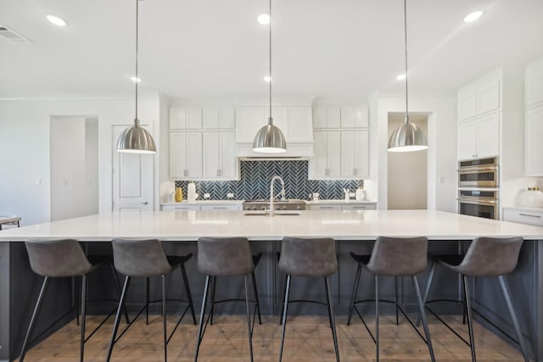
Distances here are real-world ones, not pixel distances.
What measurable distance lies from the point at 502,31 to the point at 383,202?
256 centimetres

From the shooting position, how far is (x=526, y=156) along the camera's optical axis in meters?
3.37

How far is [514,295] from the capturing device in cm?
190

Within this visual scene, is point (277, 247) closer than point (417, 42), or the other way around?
point (277, 247)

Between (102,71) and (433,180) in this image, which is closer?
(102,71)

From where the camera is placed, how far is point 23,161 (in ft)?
14.3

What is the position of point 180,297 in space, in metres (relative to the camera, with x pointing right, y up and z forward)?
(-0.80, -1.02, 2.28)

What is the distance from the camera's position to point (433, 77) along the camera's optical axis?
3.66 meters

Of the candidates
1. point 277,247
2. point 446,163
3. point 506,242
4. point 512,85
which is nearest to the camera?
point 506,242

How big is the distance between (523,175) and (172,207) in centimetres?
503

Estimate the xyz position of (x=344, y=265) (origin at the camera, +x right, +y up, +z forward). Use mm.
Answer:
(621, -726, 2236)

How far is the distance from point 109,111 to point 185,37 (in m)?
2.53

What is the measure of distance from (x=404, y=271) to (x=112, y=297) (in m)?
2.37

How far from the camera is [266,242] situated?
2223mm

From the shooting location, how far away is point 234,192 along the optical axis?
4934 mm

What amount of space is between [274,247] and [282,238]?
1.83 ft

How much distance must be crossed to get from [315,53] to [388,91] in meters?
1.85

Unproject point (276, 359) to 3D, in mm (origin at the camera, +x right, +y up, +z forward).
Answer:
(32, -1212, 1770)

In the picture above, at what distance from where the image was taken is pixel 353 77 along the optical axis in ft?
12.1

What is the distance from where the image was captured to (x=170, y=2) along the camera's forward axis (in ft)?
7.01

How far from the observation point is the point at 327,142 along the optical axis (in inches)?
183

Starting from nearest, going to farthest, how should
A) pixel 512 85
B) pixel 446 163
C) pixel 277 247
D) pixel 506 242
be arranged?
pixel 506 242 → pixel 277 247 → pixel 512 85 → pixel 446 163

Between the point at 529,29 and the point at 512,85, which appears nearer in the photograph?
the point at 529,29
